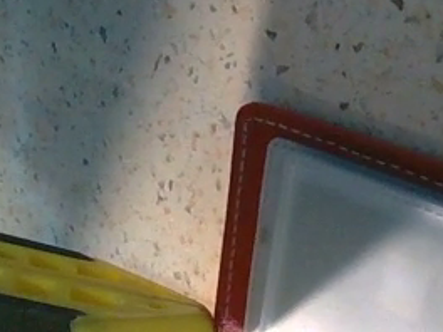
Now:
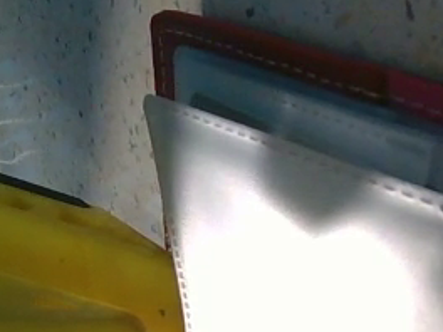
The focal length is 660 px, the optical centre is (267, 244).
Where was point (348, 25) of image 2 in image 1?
out of view
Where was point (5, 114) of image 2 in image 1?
out of view
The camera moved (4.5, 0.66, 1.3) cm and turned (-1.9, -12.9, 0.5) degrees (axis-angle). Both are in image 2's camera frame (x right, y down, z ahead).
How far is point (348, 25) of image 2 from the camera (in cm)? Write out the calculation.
Match in image 1: out of view, so can't triangulate
Depth by eye ≈ 8.8 cm
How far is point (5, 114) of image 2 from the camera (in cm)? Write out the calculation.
Match in image 1: out of view, so can't triangulate
Depth by eye ≈ 28.0 cm
